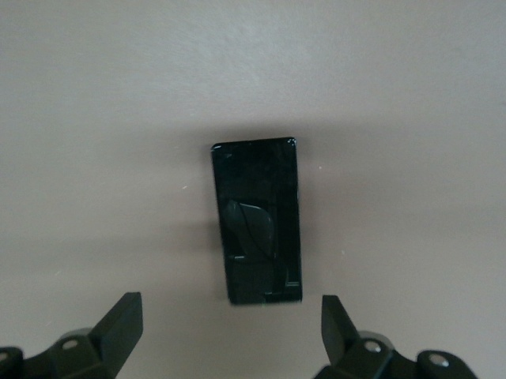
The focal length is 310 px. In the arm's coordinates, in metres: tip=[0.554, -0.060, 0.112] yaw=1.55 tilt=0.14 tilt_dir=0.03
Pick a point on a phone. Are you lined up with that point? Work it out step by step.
Phone: at (257, 234)
Where the gripper would land: (240, 225)
Offset right in the picture ~ 0.015 m
Offset up in the picture ~ -0.009 m
Picture right, in the arm's axes = (cos(yaw), sin(yaw)) = (cos(1.55), sin(1.55)) = (0.021, 1.000)
Picture up, in the arm's axes = (-sin(yaw), cos(yaw)) = (-1.000, 0.021)
Move = offset right * picture right + offset up * picture up = 0.015 * (0.021, 1.000) + (-0.009) * (-1.000, 0.021) = (0.009, 0.015) m
New position = tip + move = (0.554, -0.060) + (0.009, 0.015) = (0.563, -0.045) m
Length of the move = sqrt(0.009**2 + 0.015**2) = 0.017 m
Lined up (within 0.02 m)? 0.017 < 0.02, so yes
